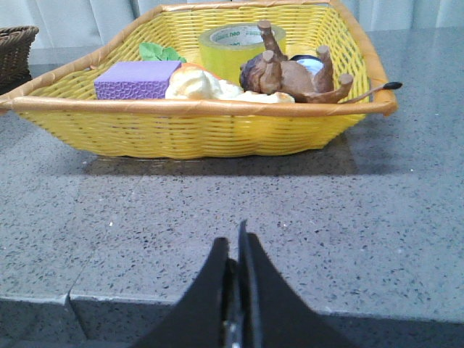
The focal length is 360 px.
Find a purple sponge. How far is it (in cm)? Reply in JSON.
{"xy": [135, 78], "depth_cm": 28.2}
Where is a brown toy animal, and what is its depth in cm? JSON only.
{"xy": [289, 72], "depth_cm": 28.0}
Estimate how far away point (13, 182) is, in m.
0.302
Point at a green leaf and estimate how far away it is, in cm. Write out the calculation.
Pixel: (156, 51)
Edge pixels: (139, 51), (179, 53)
Size in pixels = sqrt((179 - 139)^2 + (53 - 51)^2) = 40 px
Actual size: about 4.3 cm
Distance = focal length * actual size / size in pixels = 360 * 4.3 / 40 = 38.7 cm
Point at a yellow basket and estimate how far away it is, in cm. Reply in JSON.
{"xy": [217, 134], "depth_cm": 26.2}
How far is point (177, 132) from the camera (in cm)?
26.3
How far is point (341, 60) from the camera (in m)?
0.375
